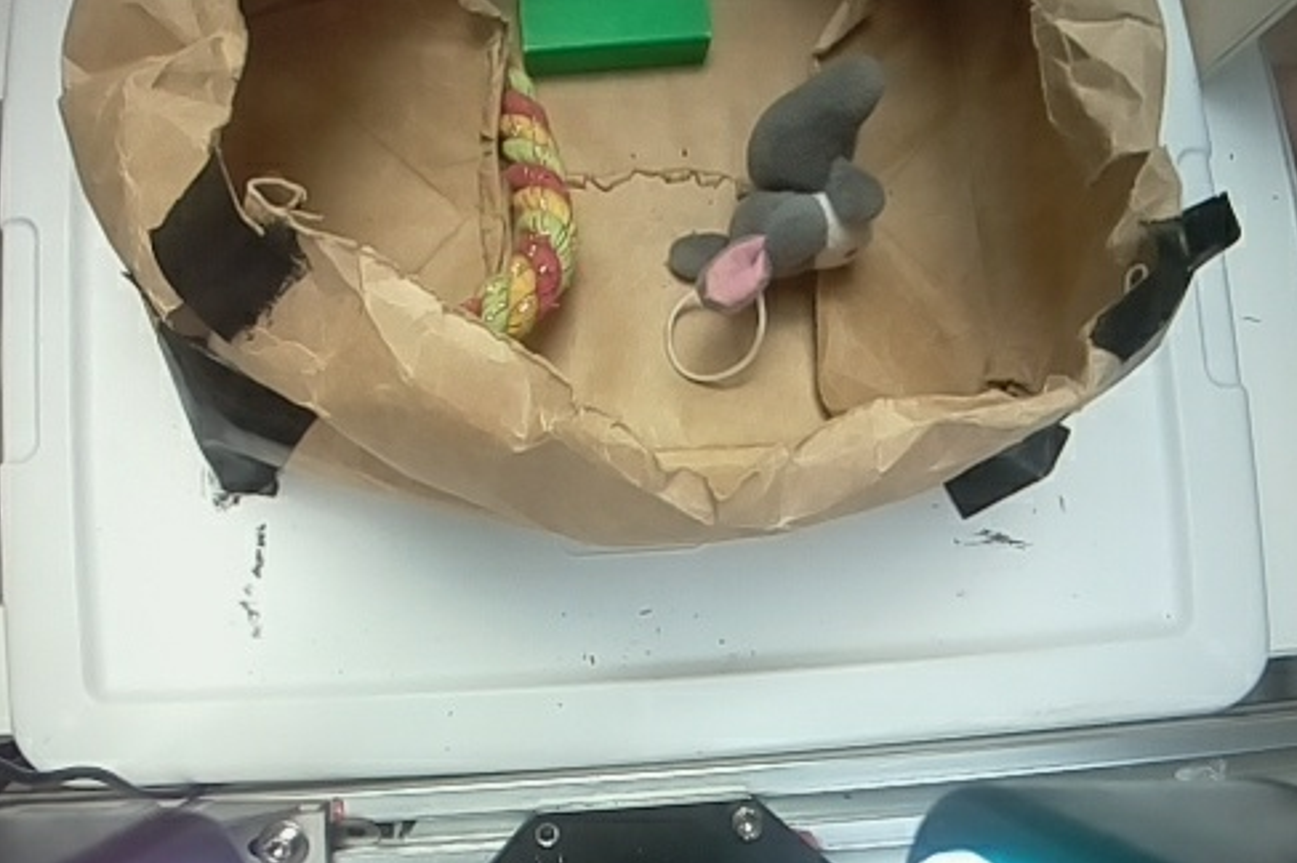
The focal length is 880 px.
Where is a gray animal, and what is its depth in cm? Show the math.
Pixel: (813, 206)
Edge pixels: (723, 311), (883, 78)
Span in the image = sqrt((883 - 723)^2 + (311 - 78)^2) = 283 px
Real span: about 7.1 cm
Depth = focal length * real span / span in the image = 880 * 7.1 / 283 = 22.1 cm
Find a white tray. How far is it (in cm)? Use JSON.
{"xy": [304, 632], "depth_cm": 28.3}
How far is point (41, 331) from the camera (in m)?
0.292
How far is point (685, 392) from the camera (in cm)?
28.3
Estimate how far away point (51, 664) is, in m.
0.285
